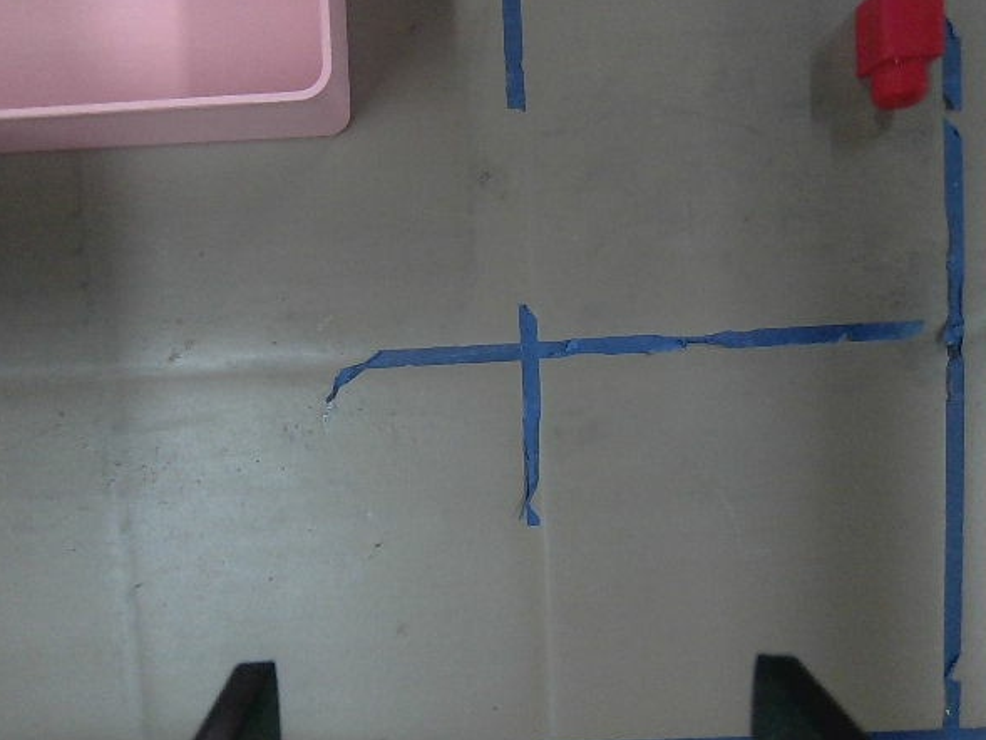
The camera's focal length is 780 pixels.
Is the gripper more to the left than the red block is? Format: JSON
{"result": true}
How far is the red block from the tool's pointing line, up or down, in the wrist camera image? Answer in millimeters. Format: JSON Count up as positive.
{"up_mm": 218}
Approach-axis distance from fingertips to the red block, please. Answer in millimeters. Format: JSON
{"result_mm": 260}
